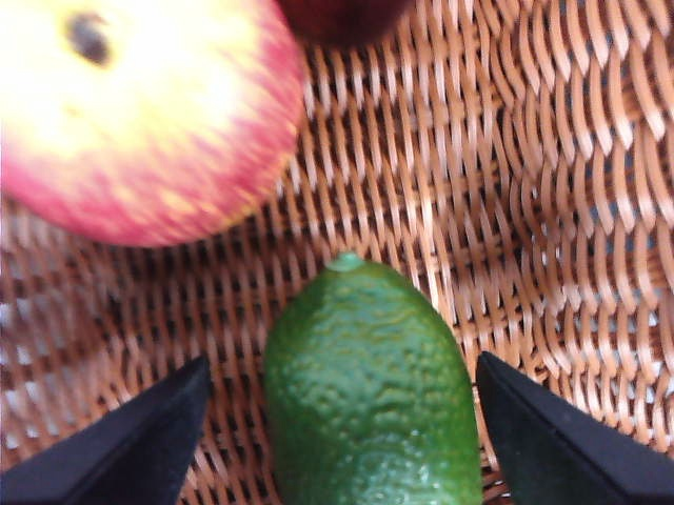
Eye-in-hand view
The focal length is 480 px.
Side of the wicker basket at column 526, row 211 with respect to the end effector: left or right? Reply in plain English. Aligning the TCP with the wicker basket at column 526, row 211 requires a shift to the right.
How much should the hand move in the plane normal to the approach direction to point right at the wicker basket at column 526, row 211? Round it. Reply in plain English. The alignment correction needed for the wicker basket at column 526, row 211 in the gripper frame is 6 centimeters to the right and 3 centimeters up.
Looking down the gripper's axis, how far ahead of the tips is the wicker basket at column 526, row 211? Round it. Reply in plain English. Counting only the direction the gripper points, the wicker basket at column 526, row 211 is ahead of the jaw tips by 4 centimeters.
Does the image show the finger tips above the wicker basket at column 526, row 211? No.
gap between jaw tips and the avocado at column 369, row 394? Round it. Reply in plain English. Straight-line range from the fingertips to the avocado at column 369, row 394: 2 centimeters.
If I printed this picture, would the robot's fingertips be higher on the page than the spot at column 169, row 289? No.
